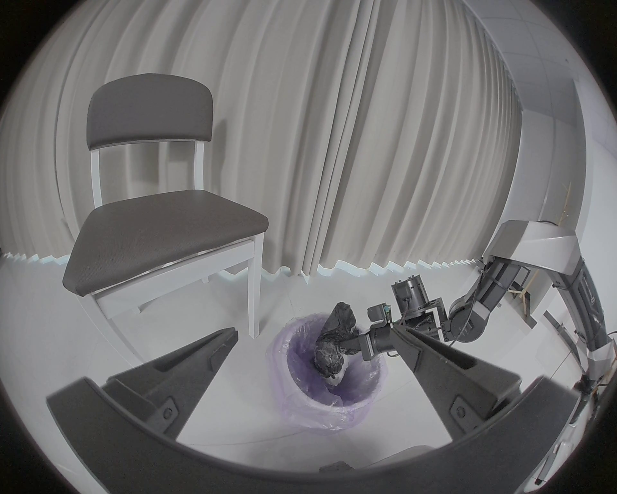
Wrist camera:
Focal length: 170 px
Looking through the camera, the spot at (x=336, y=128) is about 22 inches away.
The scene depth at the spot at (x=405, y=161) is 29 inches.
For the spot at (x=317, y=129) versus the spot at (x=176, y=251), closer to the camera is the spot at (x=176, y=251).
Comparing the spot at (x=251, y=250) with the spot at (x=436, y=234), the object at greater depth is the spot at (x=436, y=234).
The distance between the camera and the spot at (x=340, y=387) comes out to 14 inches.
